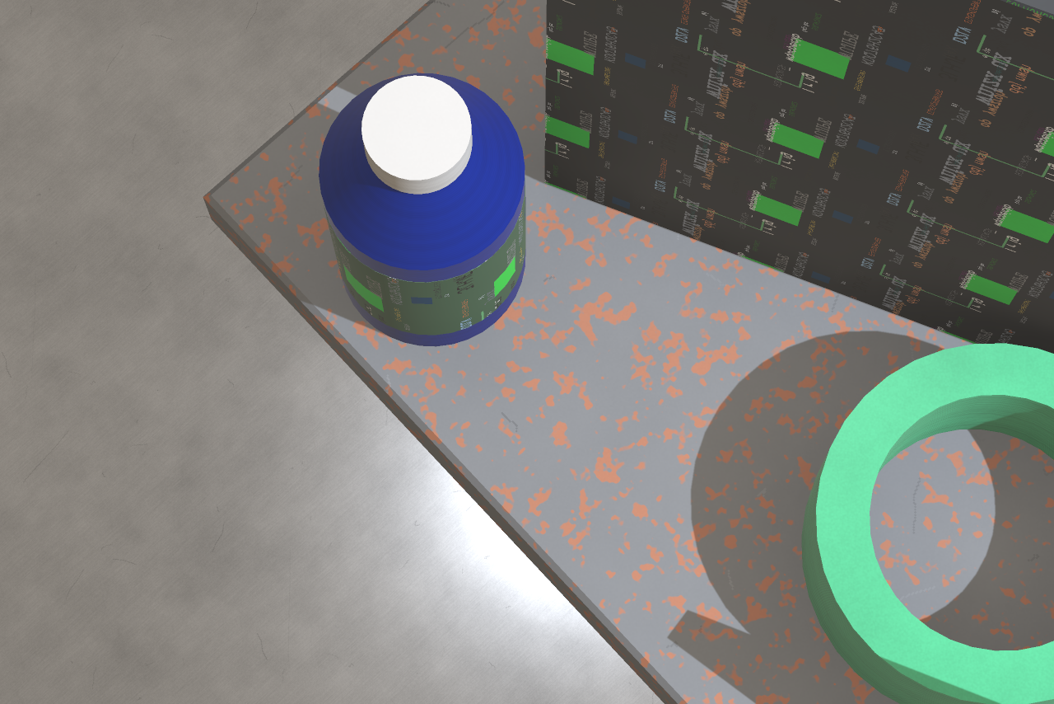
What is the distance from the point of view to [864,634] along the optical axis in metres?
0.848

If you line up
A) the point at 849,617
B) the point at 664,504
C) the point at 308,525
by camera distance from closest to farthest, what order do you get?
the point at 849,617 < the point at 664,504 < the point at 308,525

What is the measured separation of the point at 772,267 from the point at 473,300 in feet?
0.343

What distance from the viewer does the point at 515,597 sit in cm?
156.4

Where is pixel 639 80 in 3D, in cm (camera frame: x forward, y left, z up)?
(80.2, -3.1, 7.4)

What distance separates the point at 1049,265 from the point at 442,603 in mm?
785

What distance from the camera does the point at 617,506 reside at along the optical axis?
0.906 m

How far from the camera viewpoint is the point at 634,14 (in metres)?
0.755

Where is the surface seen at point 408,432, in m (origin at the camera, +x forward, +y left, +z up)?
(1.585, 0.064, -0.043)

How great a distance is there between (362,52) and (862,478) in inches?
32.56

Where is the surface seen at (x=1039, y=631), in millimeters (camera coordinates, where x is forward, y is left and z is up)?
(896, -157, -86)

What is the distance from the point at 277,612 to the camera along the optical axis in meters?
1.562

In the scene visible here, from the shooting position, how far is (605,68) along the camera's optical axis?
803 mm

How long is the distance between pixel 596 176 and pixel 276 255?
0.106m

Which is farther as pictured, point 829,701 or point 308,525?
point 308,525

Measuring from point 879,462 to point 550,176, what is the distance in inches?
5.64

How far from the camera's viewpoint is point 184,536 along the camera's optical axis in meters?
1.572

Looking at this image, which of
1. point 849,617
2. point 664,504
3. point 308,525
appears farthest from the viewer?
point 308,525

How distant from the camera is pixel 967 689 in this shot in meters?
0.844

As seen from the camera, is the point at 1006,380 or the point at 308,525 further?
the point at 308,525

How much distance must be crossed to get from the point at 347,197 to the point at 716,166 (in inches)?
4.26

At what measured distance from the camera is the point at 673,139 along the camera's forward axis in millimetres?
839
